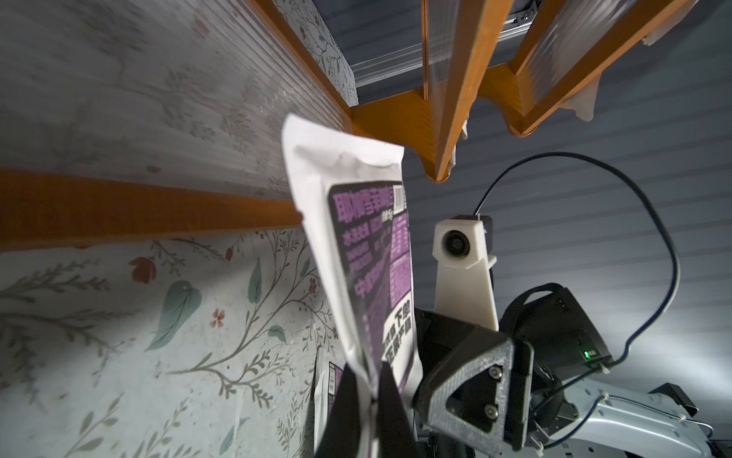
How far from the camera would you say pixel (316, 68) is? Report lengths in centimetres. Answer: 33.6 centimetres.
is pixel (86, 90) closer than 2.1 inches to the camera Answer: No.
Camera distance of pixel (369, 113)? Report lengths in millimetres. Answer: 442 millimetres.
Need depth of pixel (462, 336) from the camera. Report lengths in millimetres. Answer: 177 millimetres.
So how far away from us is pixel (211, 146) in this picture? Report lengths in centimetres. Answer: 16.6 centimetres.
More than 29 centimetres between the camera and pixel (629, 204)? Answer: Yes.
